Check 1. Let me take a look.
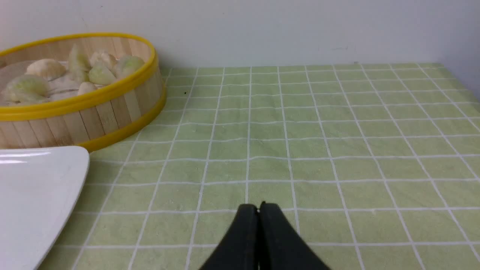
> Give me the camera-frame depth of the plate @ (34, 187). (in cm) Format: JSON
{"result_cm": 35.8}
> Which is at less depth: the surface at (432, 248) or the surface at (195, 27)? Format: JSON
{"result": "surface at (432, 248)"}
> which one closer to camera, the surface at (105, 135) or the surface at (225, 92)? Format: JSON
{"result": "surface at (105, 135)"}
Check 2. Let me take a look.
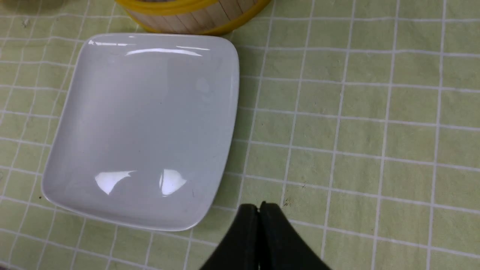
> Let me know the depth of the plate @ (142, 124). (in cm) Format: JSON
{"result_cm": 42.8}
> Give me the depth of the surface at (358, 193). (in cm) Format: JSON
{"result_cm": 34.4}
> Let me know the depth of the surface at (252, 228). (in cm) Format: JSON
{"result_cm": 9.6}
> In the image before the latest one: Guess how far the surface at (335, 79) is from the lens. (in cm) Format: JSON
{"result_cm": 55.1}
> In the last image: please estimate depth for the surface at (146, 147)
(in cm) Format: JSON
{"result_cm": 41.8}
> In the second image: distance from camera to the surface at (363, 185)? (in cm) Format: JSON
{"result_cm": 34.4}
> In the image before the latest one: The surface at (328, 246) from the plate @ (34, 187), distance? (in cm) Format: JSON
{"result_cm": 30.2}
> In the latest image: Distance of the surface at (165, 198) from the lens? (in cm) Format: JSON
{"result_cm": 39.4}
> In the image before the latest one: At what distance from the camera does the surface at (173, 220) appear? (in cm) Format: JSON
{"result_cm": 32.0}
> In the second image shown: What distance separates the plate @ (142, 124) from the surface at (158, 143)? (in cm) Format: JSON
{"result_cm": 3.6}
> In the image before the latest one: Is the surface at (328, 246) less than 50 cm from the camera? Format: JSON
{"result": true}
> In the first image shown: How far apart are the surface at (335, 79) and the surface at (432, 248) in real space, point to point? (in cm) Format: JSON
{"result_cm": 32.8}
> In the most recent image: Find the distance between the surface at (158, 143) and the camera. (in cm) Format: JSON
{"result_cm": 41.5}
